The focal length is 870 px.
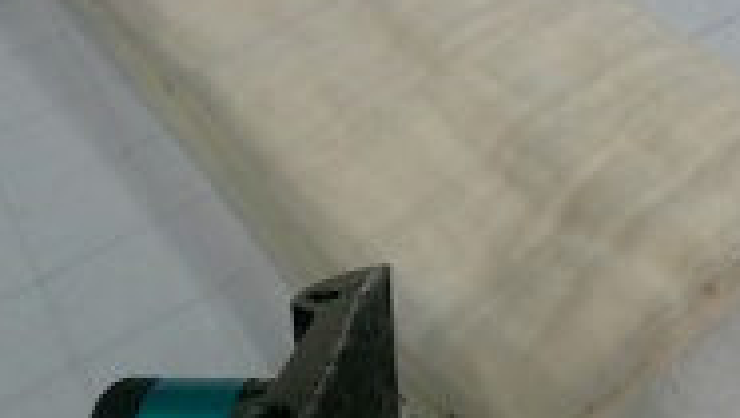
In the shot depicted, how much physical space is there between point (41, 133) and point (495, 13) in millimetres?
94

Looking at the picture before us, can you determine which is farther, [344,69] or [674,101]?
[344,69]

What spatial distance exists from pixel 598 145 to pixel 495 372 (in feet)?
0.133

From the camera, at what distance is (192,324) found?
0.502ft

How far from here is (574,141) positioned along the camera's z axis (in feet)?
0.444

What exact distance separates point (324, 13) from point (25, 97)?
0.225 ft

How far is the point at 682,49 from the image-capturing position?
14.4cm

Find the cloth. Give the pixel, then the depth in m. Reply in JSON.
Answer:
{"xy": [431, 81], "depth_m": 0.151}

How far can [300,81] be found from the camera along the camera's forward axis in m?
0.159

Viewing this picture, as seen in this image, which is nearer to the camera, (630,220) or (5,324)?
(630,220)

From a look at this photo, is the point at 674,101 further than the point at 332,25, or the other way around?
the point at 332,25

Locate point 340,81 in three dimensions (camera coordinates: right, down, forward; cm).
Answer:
(-0.4, -2.2, 15.7)

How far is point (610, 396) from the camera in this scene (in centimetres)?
11.9

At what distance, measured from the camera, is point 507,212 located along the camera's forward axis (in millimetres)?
134

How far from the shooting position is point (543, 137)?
138 mm

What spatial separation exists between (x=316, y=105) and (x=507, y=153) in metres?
0.036

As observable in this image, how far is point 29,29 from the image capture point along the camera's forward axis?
20.6cm

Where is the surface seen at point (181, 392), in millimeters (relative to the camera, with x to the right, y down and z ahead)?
(-17, 17, 80)
